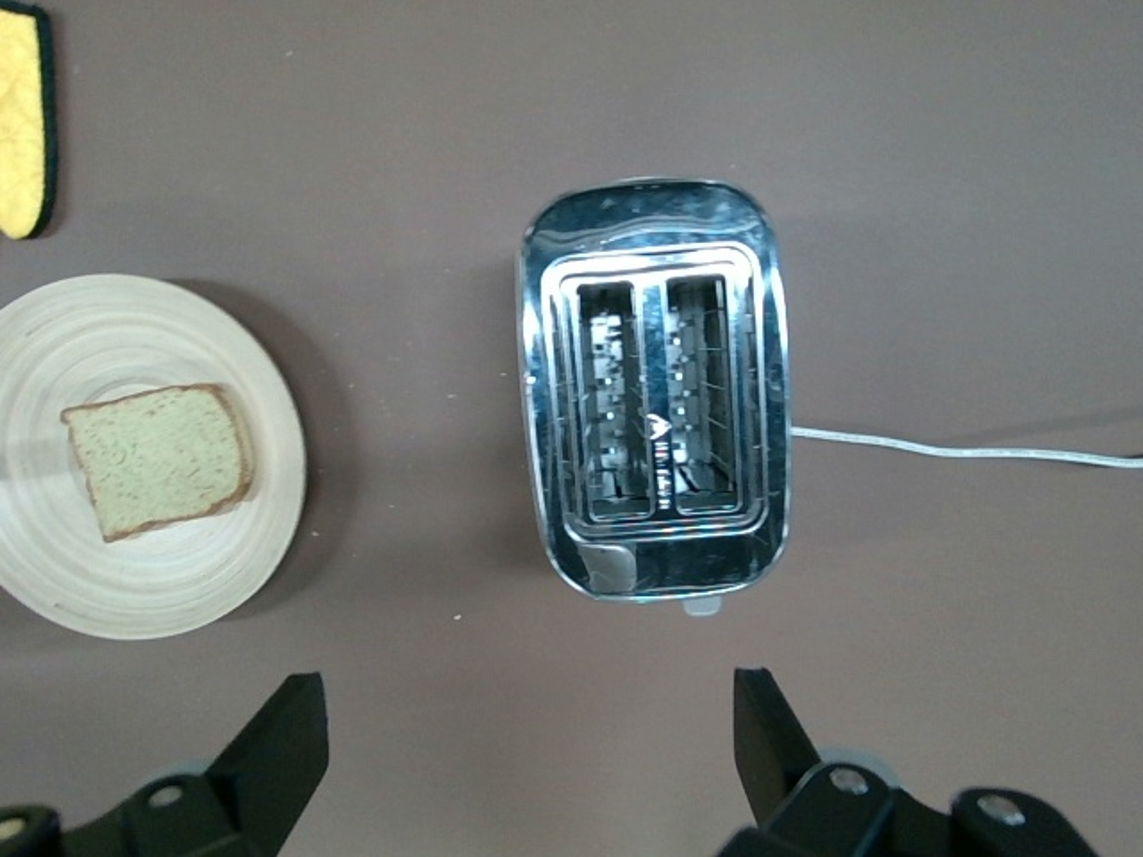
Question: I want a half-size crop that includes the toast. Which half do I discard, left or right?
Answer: right

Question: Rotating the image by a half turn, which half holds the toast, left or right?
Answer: right

